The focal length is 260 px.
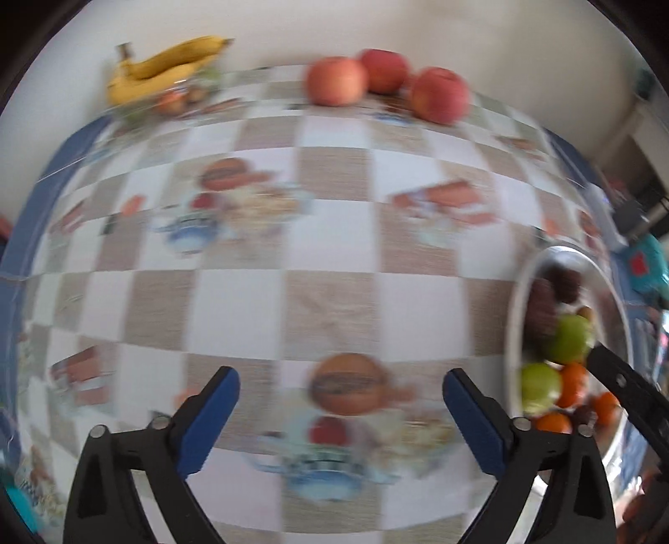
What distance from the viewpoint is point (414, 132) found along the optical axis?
222 mm

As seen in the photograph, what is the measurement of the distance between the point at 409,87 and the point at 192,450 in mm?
359

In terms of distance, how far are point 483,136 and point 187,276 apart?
360 mm

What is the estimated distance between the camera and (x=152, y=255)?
16.4 cm

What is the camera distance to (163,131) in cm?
21.2

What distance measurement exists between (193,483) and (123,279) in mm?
163

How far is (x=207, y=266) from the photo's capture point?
0.539 feet

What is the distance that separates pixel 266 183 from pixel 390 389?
17.8 centimetres

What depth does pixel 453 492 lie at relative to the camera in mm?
123

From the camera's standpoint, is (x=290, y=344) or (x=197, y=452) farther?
(x=290, y=344)

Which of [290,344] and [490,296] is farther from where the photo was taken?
[490,296]

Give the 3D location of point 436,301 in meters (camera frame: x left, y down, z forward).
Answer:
(-0.067, 0.004, 0.168)

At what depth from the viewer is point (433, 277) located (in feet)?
0.57

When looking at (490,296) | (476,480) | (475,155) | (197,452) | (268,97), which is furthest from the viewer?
(268,97)

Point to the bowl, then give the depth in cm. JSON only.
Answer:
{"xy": [514, 334], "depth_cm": 13.1}

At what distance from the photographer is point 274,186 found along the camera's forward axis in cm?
18.7

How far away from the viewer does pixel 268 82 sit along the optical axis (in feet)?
0.85

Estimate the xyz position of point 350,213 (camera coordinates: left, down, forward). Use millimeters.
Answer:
(-9, -60, 184)
